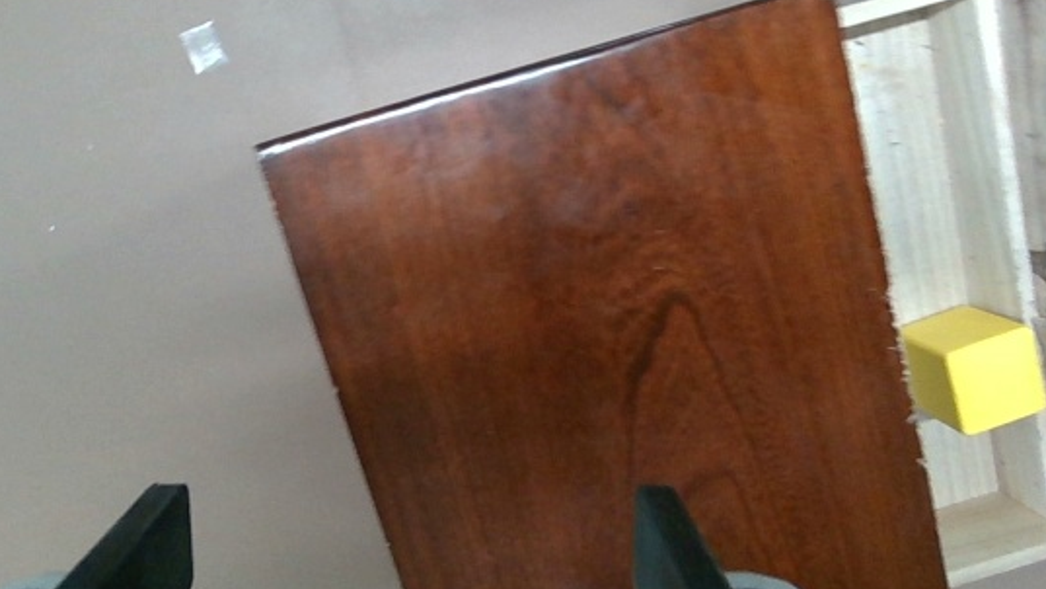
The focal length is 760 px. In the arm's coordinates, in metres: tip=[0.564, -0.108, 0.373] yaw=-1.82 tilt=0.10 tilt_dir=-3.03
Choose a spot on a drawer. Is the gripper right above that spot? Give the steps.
Drawer: pixel (951, 125)
Where the gripper would land: (424, 299)
Error right in the picture ≈ 0.292 m
Error up in the picture ≈ 0.067 m
Picture right, in the arm's axes = (cos(yaw), sin(yaw)) = (cos(-1.82), sin(-1.82)) = (-0.247, -0.969)
Picture up, in the arm's axes = (-sin(yaw), cos(yaw)) = (0.969, -0.247)
Move = error right · picture right + error up · picture up = 0.292 · (-0.247, -0.969) + 0.067 · (0.969, -0.247) = (-0.007, -0.299) m
New position = tip + move = (0.564, -0.108) + (-0.007, -0.299) = (0.557, -0.407) m
Distance to move = √((-0.007)² + (-0.299)²) = 0.299 m
Lined up (within 0.02 m)? 0.299 ≥ 0.02, so no
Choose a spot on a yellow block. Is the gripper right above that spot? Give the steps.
Yellow block: pixel (974, 367)
Where the gripper would land: (424, 299)
Error right in the picture ≈ 0.289 m
Error up in the picture ≈ -0.057 m
Picture right, in the arm's axes = (cos(yaw), sin(yaw)) = (cos(-1.82), sin(-1.82)) = (-0.247, -0.969)
Picture up, in the arm's axes = (-sin(yaw), cos(yaw)) = (0.969, -0.247)
Move = error right · picture right + error up · picture up = 0.289 · (-0.247, -0.969) + (-0.057) · (0.969, -0.247) = (-0.127, -0.266) m
New position = tip + move = (0.564, -0.108) + (-0.127, -0.266) = (0.437, -0.374) m
Distance to move = √((-0.127)² + (-0.266)²) = 0.295 m
Lined up (within 0.02 m)? 0.295 ≥ 0.02, so no
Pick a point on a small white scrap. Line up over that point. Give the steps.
Small white scrap: pixel (205, 49)
Where the gripper would land: (424, 299)
Error right in the picture ≈ -0.148 m
Error up in the picture ≈ 0.120 m
Picture right, in the arm's axes = (cos(yaw), sin(yaw)) = (cos(-1.82), sin(-1.82)) = (-0.247, -0.969)
Picture up, in the arm's axes = (-sin(yaw), cos(yaw)) = (0.969, -0.247)
Move = error right · picture right + error up · picture up = -0.148 · (-0.247, -0.969) + 0.120 · (0.969, -0.247) = (0.153, 0.114) m
New position = tip + move = (0.564, -0.108) + (0.153, 0.114) = (0.717, 0.006) m
Distance to move = √(0.153² + 0.114²) = 0.191 m
Lined up already (within 0.02 m)? 0.191 ≥ 0.02, so no
